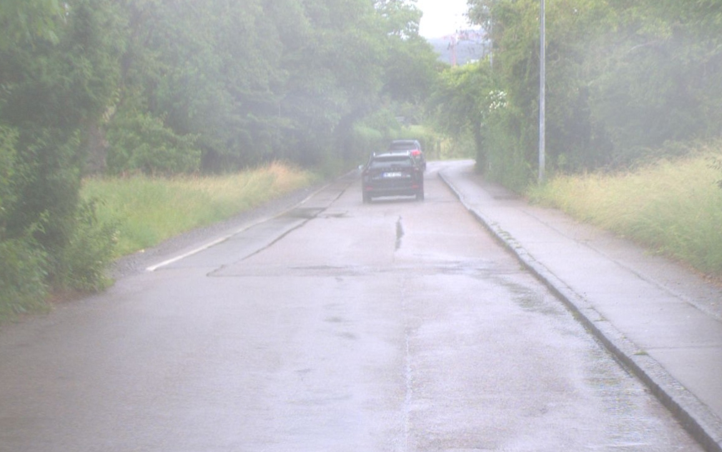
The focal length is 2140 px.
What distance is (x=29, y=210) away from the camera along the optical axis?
2005 centimetres

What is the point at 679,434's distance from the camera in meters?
11.6

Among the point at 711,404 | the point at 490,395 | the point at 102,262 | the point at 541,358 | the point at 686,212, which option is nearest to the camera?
the point at 711,404

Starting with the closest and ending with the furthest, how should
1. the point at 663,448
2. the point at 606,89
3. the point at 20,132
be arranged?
the point at 663,448, the point at 20,132, the point at 606,89

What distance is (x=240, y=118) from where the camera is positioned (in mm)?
75661

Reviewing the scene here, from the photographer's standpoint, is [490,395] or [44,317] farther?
[44,317]

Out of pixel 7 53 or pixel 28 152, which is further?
pixel 7 53

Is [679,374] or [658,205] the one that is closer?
[679,374]

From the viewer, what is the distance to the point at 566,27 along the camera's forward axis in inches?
2223

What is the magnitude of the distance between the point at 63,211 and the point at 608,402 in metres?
9.10

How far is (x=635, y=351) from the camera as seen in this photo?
49.5 feet

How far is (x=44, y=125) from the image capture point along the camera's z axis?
20.7 metres

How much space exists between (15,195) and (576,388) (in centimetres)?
694

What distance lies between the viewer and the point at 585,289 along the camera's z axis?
21.2 meters

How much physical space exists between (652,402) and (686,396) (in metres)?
0.52

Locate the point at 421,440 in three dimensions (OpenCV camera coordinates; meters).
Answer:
(0.32, 1.12, 11.27)

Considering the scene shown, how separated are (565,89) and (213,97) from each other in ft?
53.7

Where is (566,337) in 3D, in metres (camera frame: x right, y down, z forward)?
(1.64, 0.88, 17.06)

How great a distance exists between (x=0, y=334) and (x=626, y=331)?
15.8 ft

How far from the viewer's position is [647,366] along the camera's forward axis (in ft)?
47.2

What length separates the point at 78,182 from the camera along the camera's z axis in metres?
20.7

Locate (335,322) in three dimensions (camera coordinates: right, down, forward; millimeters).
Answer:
(-222, 826, 18400)

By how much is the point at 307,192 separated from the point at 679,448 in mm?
62366
